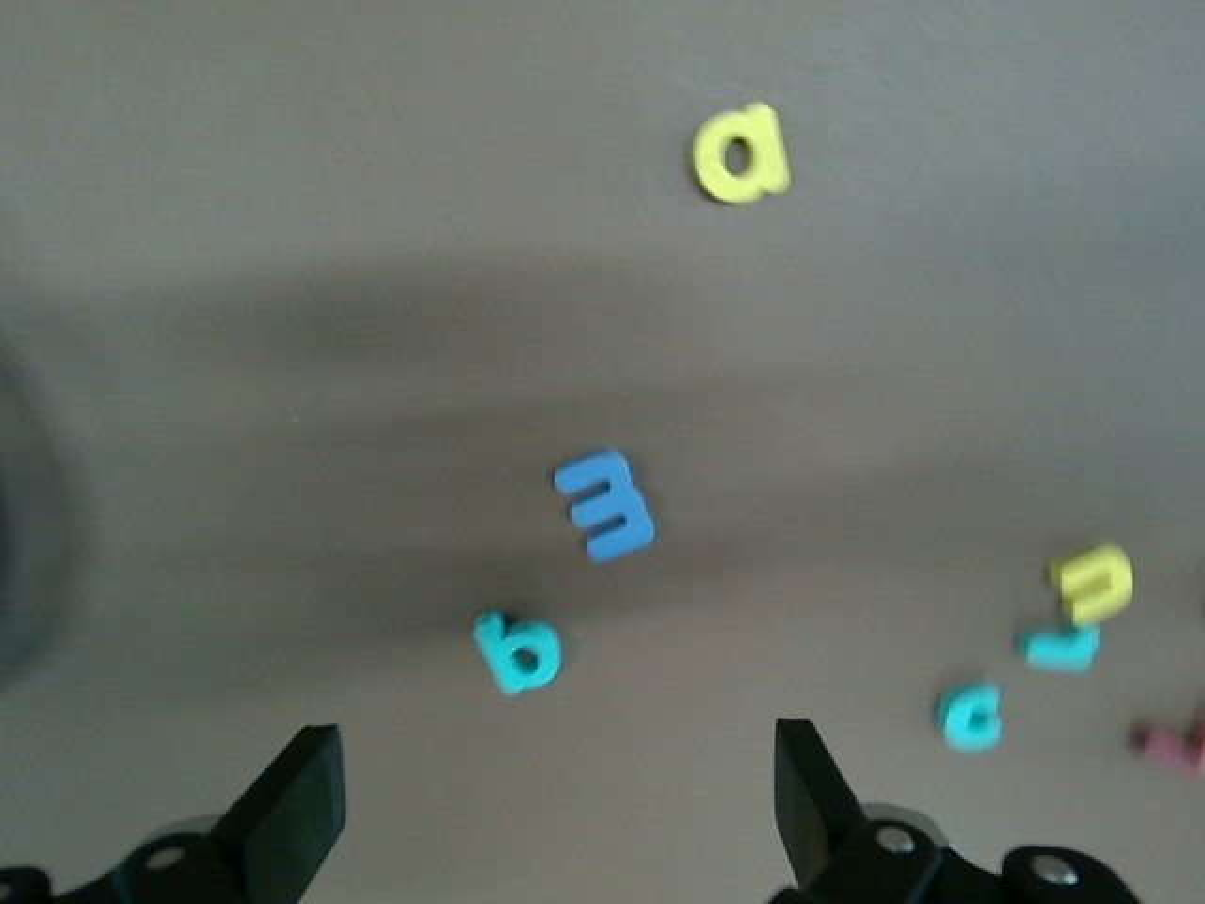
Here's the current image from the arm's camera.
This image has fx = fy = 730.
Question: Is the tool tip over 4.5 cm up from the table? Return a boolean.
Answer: True.

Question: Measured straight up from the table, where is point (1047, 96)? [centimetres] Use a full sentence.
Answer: Relative to the table, the height of point (1047, 96) is 0.0 cm.

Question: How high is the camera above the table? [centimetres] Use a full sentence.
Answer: The camera is 23.6 cm above the table.

